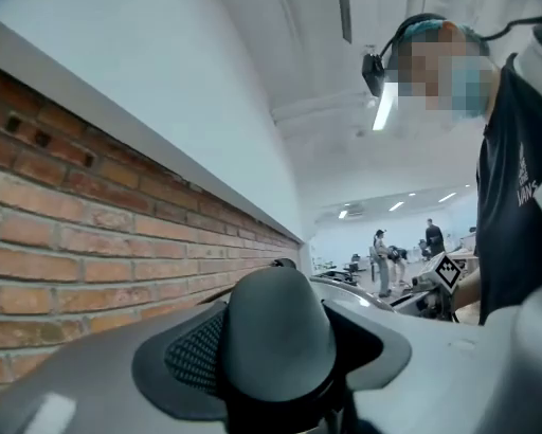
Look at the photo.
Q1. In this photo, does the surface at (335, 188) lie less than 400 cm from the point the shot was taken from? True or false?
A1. True

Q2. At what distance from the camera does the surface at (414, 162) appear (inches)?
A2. Roughly 96.7 in from the viewpoint.

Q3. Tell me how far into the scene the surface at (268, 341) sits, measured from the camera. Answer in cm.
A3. Looks like 8.0 cm.

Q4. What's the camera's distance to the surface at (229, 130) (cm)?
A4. About 63.4 cm.

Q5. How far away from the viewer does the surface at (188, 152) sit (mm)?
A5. About 383 mm.

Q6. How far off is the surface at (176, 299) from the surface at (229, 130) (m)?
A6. About 0.666 m.

